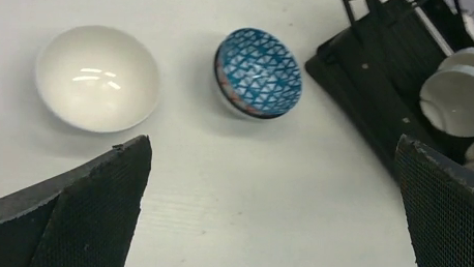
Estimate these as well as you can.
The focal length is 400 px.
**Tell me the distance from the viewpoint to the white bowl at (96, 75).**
About 45.5 centimetres.

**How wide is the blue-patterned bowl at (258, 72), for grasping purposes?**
Something like 11.6 centimetres.

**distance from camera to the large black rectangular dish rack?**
Roughly 56.1 centimetres.

